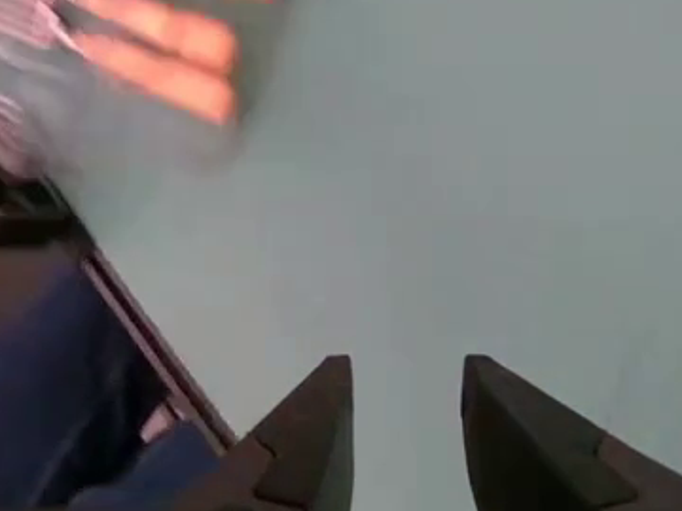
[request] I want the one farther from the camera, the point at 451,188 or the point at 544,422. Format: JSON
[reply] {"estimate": "point at 451,188"}
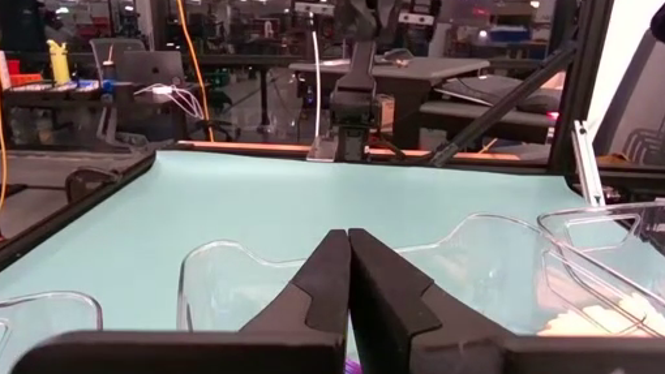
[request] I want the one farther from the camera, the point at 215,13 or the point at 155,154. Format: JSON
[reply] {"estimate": "point at 215,13"}
